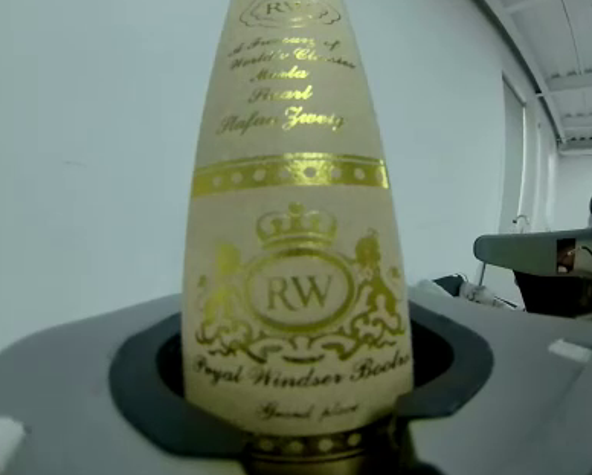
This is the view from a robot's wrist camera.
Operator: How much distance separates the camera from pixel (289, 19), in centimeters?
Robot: 6.4 cm.
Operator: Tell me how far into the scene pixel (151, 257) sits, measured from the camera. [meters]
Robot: Roughly 0.521 m from the viewpoint.
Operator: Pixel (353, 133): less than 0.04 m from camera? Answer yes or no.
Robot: no
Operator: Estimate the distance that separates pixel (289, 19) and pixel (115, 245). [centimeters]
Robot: Straight line: 59.9 cm.
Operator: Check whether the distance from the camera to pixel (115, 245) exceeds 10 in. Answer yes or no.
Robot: yes
